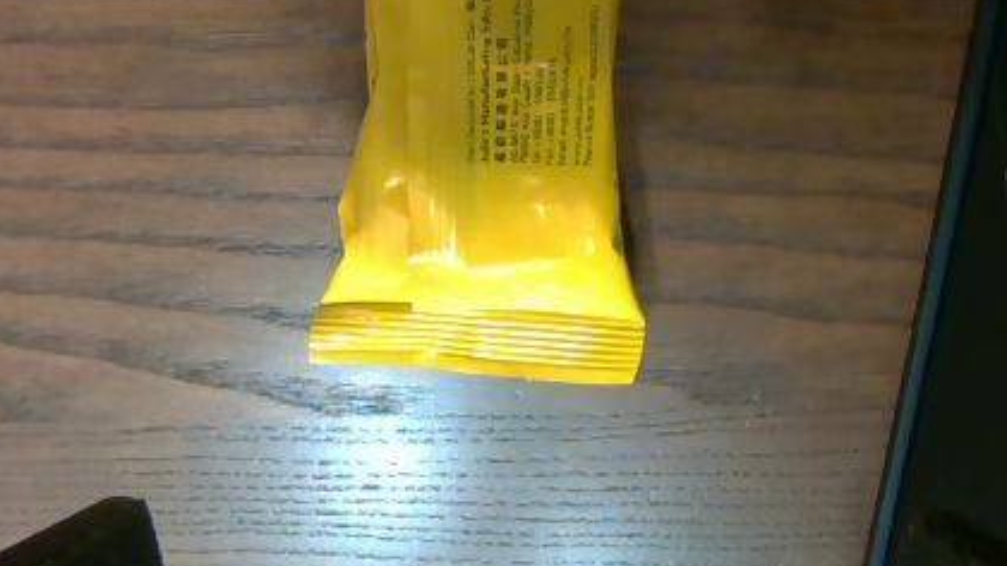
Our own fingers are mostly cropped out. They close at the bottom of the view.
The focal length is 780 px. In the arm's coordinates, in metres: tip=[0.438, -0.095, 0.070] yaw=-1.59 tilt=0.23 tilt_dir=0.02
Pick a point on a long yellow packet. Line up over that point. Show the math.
Long yellow packet: pixel (480, 288)
Going straight down, the gripper lands at: (519, 373)
Gap right in the picture ≈ -0.007 m
Gap up in the picture ≈ 0.018 m
Picture right, in the arm's axes = (cos(yaw), sin(yaw)) = (cos(-1.59), sin(-1.59)) = (-0.019, -1.000)
Picture up, in the arm's axes = (-sin(yaw), cos(yaw)) = (1.000, -0.019)
Move = gap right × picture right + gap up × picture up = -0.007 × (-0.019, -1.000) + 0.018 × (1.000, -0.019) = (0.018, 0.007) m
Goal = tip + move = (0.438, -0.095) + (0.018, 0.007) = (0.456, -0.088) m
Distance to move = √(0.018² + 0.007²) = 0.019 m
Lined up before the move (within 0.02 m)? 0.019 < 0.02, so yes
